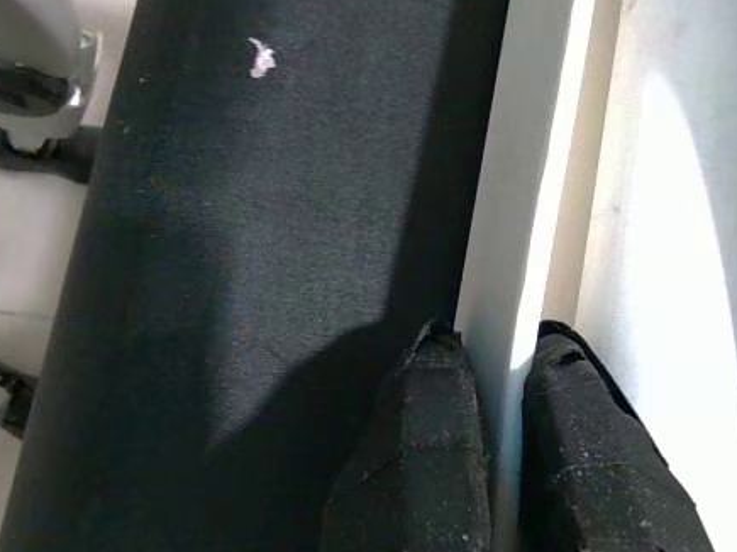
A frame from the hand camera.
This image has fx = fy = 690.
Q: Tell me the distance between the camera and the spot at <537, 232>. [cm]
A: 8.4
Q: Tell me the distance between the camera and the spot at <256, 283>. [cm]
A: 12.7
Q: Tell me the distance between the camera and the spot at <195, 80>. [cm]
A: 13.7
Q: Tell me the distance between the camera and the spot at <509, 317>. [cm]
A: 8.4
